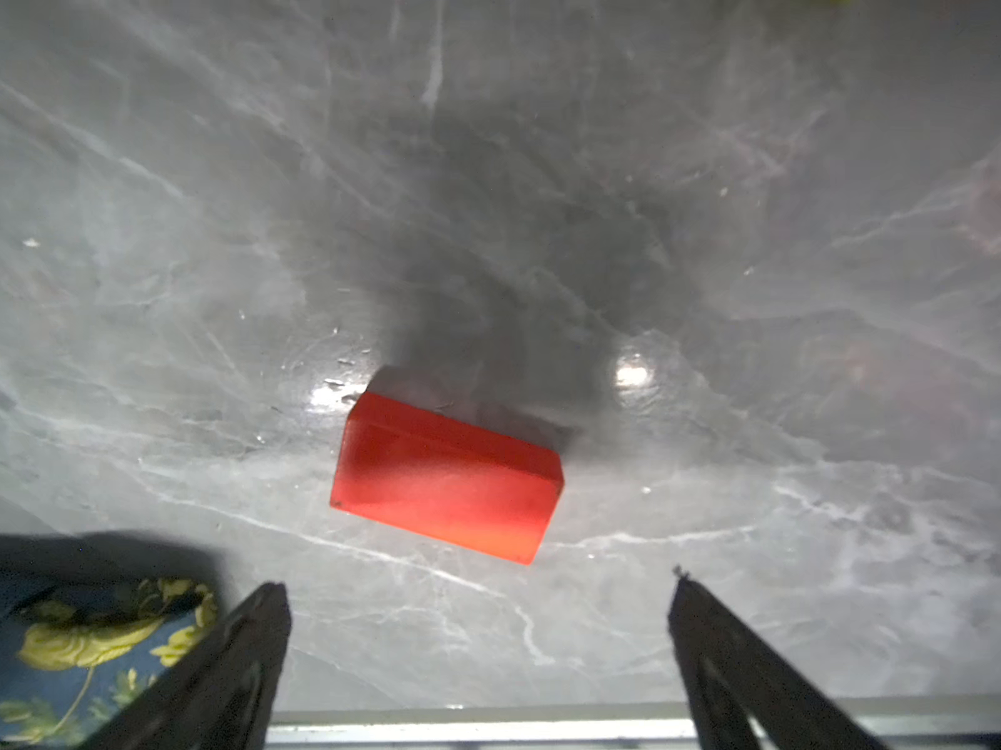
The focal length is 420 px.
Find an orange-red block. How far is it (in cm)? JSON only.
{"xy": [439, 477], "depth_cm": 11.1}
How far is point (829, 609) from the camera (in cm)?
14.3
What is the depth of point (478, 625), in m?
0.153
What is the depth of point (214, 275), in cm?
11.2
